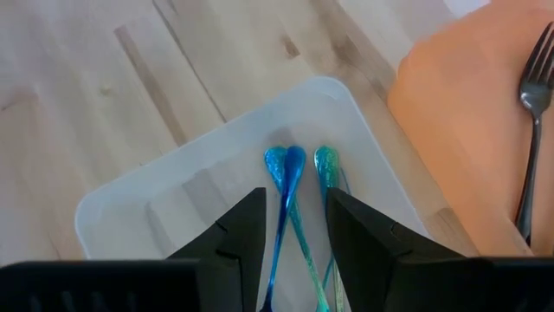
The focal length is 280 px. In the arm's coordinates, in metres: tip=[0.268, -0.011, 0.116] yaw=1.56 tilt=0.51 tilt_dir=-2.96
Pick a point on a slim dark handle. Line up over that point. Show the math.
Slim dark handle: pixel (525, 202)
Spot straight below the gripper: (304, 198)
Gap right in the picture ≈ 0.174 m
Gap up in the picture ≈ -0.002 m
Picture right, in the arm's axes = (cos(yaw), sin(yaw)) = (cos(1.56), sin(1.56)) = (0.011, 1.000)
Picture up, in the arm's axes = (-sin(yaw), cos(yaw)) = (-1.000, 0.011)
Move = gap right * picture right + gap up * picture up = 0.174 * (0.011, 1.000) + (-0.002) * (-1.000, 0.011) = (0.004, 0.174) m
New position = tip + move = (0.268, -0.011) + (0.004, 0.174) = (0.272, 0.163) m
Length of the move = sqrt(0.004^2 + 0.174^2) = 0.174 m
Lined up already (within 0.02 m)? 0.174 >= 0.02, so no
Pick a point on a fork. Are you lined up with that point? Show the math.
Fork: pixel (537, 77)
Spot straight below the gripper: (304, 198)
Gap right in the picture ≈ 0.191 m
Gap up in the picture ≈ 0.098 m
Picture right, in the arm's axes = (cos(yaw), sin(yaw)) = (cos(1.56), sin(1.56)) = (0.011, 1.000)
Picture up, in the arm's axes = (-sin(yaw), cos(yaw)) = (-1.000, 0.011)
Move = gap right * picture right + gap up * picture up = 0.191 * (0.011, 1.000) + 0.098 * (-1.000, 0.011) = (-0.096, 0.192) m
New position = tip + move = (0.268, -0.011) + (-0.096, 0.192) = (0.172, 0.181) m
Length of the move = sqrt((-0.096)^2 + 0.192^2) = 0.215 m
Lined up (within 0.02 m)? 0.215 >= 0.02, so no
